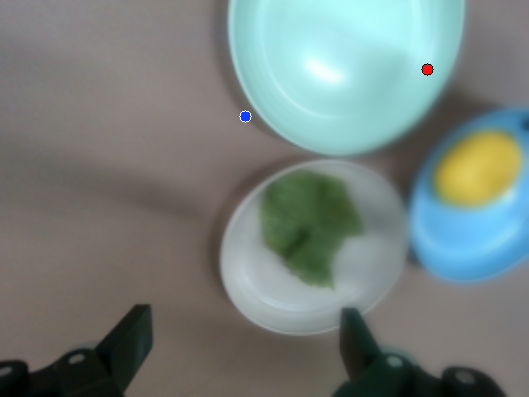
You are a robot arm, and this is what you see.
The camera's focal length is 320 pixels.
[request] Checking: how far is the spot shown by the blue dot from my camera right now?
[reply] 287 mm
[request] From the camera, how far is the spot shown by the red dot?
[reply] 288 mm
